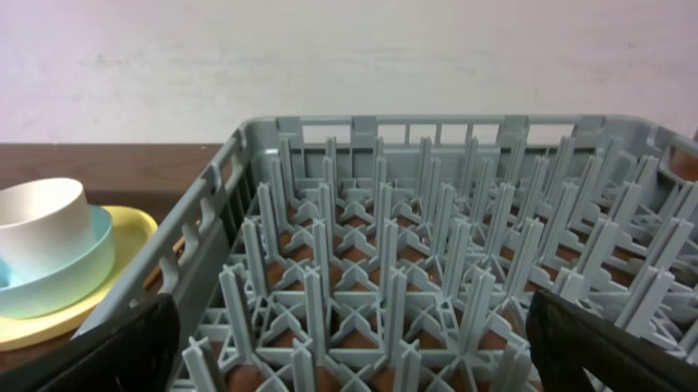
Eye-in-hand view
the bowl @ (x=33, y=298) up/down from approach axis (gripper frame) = Down by 12.1 cm.
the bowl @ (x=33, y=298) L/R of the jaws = Left.
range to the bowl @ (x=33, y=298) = 27.9 cm.
